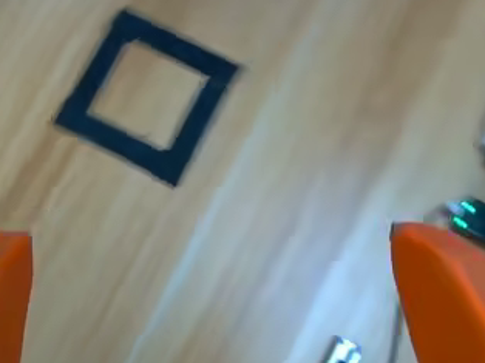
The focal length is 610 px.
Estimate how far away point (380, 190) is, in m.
0.416
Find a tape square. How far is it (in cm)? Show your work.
Position in the image: (147, 96)
Edge pixels: (90, 64), (209, 127)
Span in pixels = √((209 - 90)² + (127 - 64)²) = 135 px
Real span ≈ 9.9 cm
Distance = focal length × real span / span in pixels = 610 × 9.9 / 135 = 44.7 cm
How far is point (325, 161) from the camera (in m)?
0.422
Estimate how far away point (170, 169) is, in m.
0.427
